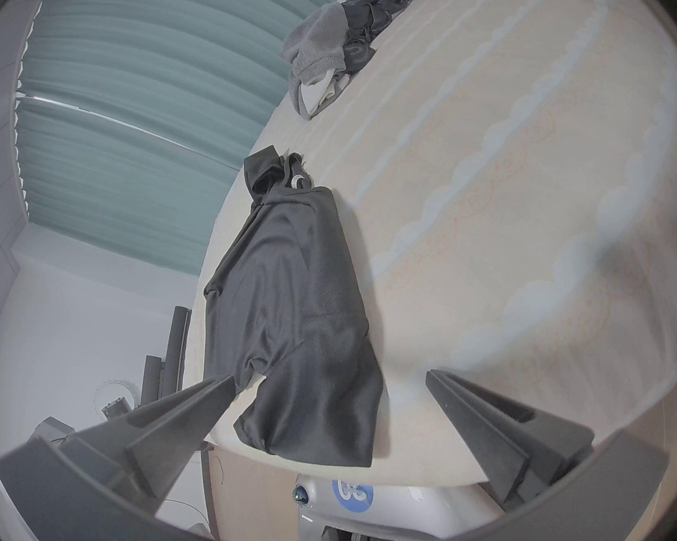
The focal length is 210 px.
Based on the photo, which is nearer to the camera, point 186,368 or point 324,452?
point 324,452

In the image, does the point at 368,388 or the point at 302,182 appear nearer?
the point at 368,388

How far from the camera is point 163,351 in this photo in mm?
1836

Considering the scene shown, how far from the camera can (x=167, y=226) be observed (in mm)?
1735

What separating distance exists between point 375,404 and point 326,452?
0.044 meters

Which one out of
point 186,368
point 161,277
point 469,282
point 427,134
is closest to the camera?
point 469,282

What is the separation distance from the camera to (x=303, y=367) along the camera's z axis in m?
0.156

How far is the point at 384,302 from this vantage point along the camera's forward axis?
5.12 inches

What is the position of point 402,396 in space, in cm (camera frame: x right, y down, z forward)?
(3.6, 6.8, 10.2)

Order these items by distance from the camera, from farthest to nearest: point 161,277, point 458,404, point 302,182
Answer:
point 161,277 → point 302,182 → point 458,404

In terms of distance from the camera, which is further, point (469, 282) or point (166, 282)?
point (166, 282)

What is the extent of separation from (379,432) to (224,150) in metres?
1.869

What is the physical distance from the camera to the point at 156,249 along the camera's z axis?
190.2 centimetres

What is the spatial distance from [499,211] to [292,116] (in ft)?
2.109

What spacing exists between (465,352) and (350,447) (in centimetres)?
8.0

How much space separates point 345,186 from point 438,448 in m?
0.214

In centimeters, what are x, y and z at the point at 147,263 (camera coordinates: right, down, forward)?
(-238.0, -9.9, 201.7)

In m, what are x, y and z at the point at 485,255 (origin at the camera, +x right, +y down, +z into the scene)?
(0.071, -0.007, 0.090)

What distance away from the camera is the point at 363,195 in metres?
0.177

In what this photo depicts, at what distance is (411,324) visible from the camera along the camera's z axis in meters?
0.112

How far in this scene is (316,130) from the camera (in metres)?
0.315

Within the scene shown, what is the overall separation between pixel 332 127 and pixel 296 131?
0.188m

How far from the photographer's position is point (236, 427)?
155 mm
